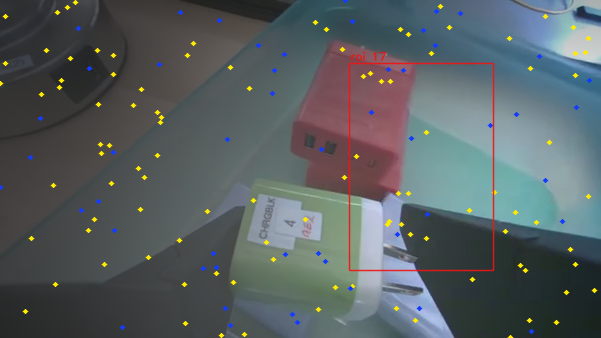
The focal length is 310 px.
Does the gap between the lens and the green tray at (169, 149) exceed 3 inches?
yes

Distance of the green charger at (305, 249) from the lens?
roughly 3.1 inches

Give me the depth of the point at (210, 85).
roughly 8.1 inches

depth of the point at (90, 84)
roughly 7.1 inches

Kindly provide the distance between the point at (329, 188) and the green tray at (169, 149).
roughly 3.8 inches

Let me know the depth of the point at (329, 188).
roughly 6.0 inches

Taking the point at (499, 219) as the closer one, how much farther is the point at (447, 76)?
roughly 2.2 inches

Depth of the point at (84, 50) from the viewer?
roughly 6.6 inches

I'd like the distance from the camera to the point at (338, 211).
roughly 3.4 inches

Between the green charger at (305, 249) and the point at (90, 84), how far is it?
roughly 6.9 inches

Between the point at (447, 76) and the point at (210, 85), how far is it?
roughly 6.8 inches

